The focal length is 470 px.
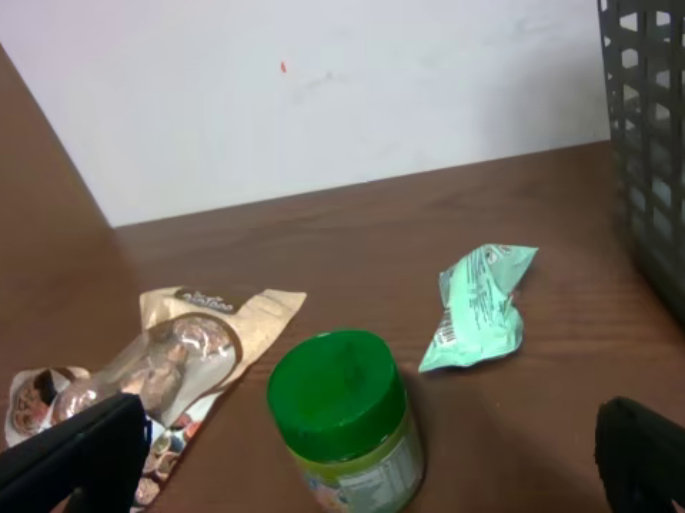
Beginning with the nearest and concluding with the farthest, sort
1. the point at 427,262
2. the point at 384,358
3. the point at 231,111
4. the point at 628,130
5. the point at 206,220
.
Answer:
the point at 384,358 < the point at 628,130 < the point at 427,262 < the point at 231,111 < the point at 206,220

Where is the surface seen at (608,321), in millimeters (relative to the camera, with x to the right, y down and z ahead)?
(187, 46, 314)

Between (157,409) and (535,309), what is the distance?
0.292 metres

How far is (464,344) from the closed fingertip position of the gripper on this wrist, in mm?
208

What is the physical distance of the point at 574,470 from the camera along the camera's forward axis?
0.235 meters

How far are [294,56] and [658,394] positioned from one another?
506 mm

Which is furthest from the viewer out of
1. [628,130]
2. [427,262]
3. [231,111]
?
[231,111]

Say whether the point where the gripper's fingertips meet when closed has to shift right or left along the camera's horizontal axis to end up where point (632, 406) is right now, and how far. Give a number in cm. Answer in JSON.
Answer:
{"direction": "right", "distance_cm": 4.8}

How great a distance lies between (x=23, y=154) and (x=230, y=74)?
0.972 feet

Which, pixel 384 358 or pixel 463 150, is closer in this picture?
pixel 384 358

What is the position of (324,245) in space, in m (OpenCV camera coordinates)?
(-0.019, -0.012, 0.522)

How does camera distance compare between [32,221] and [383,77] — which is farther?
[32,221]

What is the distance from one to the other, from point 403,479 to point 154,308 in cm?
26.7

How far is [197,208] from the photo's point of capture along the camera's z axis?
711 mm

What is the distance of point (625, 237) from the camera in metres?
0.384

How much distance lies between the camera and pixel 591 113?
0.540m

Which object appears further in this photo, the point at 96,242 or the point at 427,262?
the point at 96,242

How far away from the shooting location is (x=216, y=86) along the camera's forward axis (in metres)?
0.601

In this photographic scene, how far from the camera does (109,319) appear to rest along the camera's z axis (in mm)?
512

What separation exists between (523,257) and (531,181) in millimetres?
207

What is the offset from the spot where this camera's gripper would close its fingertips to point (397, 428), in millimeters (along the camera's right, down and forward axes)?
(22, 49, 126)

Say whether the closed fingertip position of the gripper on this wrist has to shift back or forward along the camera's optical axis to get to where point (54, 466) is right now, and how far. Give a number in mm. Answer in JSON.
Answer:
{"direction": "back", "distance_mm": 22}

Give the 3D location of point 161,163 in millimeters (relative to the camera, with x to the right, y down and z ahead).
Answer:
(-257, -134, 677)

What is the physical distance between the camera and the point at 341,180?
0.645m

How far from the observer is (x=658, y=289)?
32.5 centimetres

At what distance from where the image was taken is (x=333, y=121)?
60.0 cm

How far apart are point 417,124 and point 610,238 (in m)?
0.282
